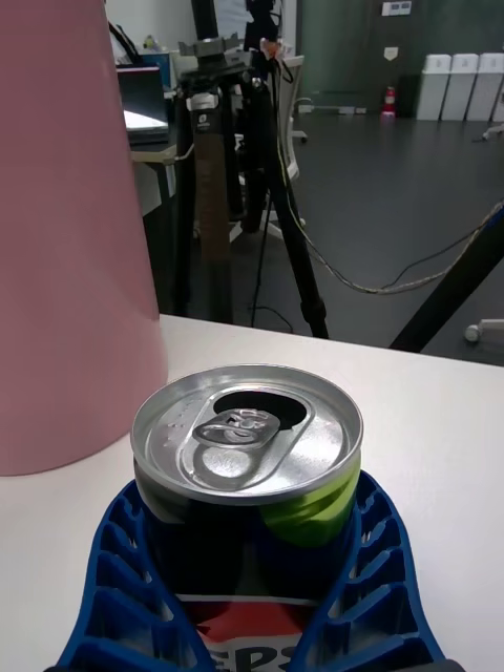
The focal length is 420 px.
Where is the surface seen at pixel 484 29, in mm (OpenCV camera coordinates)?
(2868, -3753, 4942)

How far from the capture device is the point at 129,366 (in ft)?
0.74

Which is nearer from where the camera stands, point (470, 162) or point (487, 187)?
point (487, 187)

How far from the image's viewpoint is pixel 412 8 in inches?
202.90

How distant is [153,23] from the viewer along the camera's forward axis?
2.46m

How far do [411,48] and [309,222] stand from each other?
440.5cm

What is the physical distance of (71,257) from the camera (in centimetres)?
17.3

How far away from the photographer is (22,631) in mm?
162

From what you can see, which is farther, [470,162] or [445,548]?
[470,162]

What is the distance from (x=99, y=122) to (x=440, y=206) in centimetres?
319.8

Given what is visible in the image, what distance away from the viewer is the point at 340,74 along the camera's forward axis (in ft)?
19.29

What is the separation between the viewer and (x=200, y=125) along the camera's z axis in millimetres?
568

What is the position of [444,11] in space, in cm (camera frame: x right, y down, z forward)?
(242.5, -405.1, 502.3)

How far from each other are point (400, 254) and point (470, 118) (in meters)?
4.39

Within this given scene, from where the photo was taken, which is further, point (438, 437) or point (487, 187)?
point (487, 187)

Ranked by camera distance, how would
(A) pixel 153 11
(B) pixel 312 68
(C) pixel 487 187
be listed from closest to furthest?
(A) pixel 153 11
(C) pixel 487 187
(B) pixel 312 68

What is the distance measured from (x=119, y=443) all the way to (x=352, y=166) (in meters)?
4.08

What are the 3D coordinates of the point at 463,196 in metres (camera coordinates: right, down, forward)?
(1.609, -1.063, 3.042)

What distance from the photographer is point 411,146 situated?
14.365 ft

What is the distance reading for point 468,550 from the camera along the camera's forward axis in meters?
0.18

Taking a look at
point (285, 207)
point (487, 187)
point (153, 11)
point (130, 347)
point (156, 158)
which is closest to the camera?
point (130, 347)

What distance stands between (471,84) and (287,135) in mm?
4488

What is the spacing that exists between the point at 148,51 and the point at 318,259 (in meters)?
1.48
